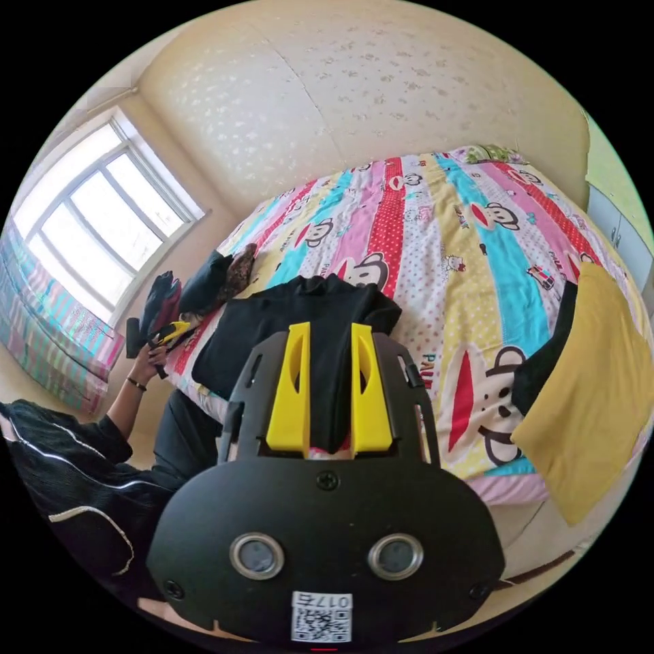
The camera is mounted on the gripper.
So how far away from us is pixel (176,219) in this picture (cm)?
Somewhere near 126.1 cm.
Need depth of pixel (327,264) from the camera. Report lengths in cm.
The camera is 50.3 cm from pixel (327,264).
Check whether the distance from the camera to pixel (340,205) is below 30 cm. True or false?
false
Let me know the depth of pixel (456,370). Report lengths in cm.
I'd say 22.8 cm.
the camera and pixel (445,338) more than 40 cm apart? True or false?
false
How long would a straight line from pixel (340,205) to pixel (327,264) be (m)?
That's roughly 0.401 m.
